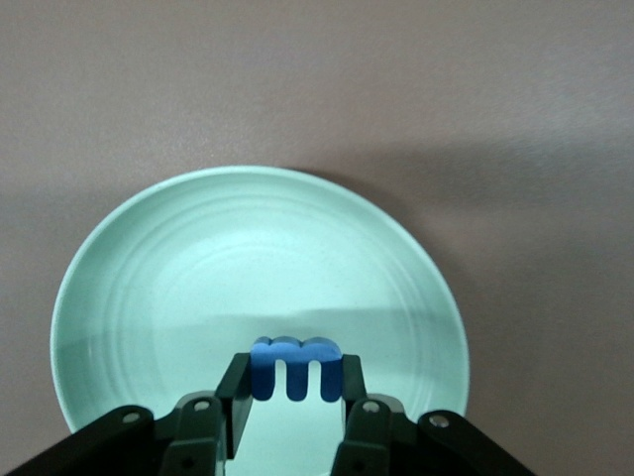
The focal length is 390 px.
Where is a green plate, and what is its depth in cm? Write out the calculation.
Pixel: (221, 258)
Endpoints: (56, 301), (446, 288)
Size in the image = √((446 - 56)² + (301 - 288)²) = 390 px
Physical size ≈ 18.0 cm
Distance from the camera = focal length · physical size / size in the image = 390 · 18.0 / 390 = 18.0 cm
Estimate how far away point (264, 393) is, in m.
0.151
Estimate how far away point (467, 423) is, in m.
0.108
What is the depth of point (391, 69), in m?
0.177
